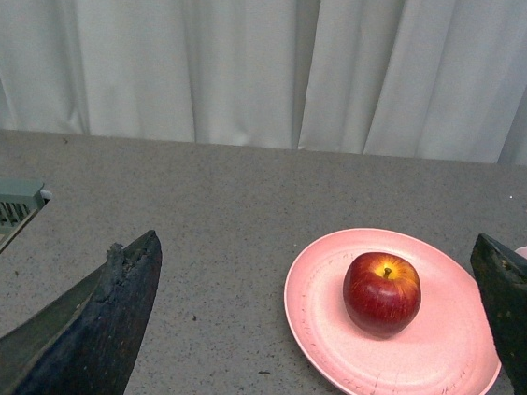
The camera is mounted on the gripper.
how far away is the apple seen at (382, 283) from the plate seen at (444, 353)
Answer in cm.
10.3 centimeters
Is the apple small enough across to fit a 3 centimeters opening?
no
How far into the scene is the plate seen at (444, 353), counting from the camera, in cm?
37.6 centimeters
